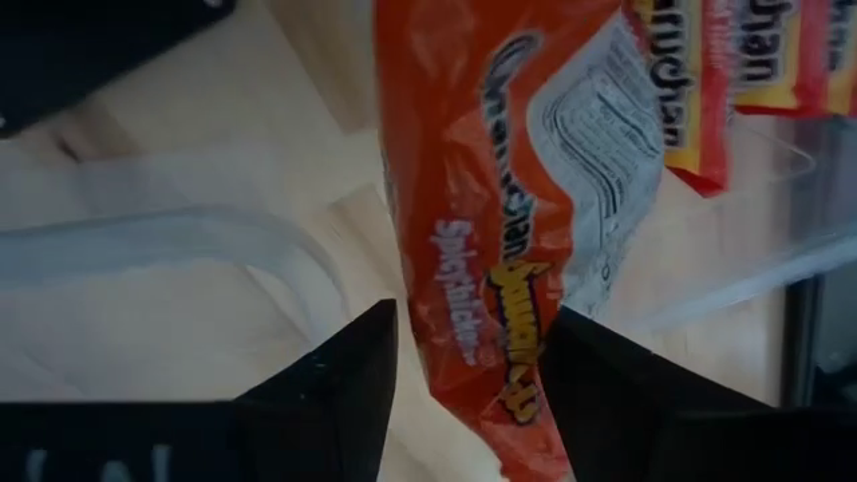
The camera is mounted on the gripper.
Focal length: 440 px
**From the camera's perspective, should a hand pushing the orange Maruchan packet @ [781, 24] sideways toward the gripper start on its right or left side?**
right

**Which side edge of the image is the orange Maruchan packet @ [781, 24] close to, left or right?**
right

